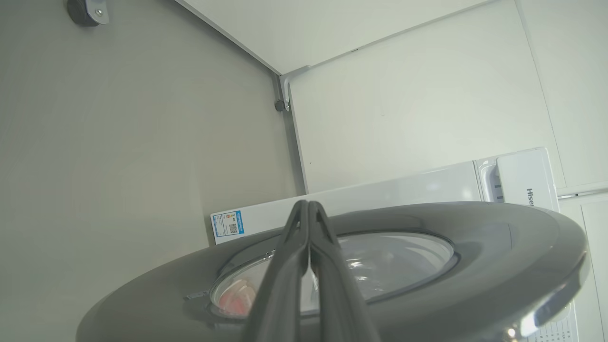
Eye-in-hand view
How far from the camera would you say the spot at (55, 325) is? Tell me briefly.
Its depth is about 33.7 centimeters.
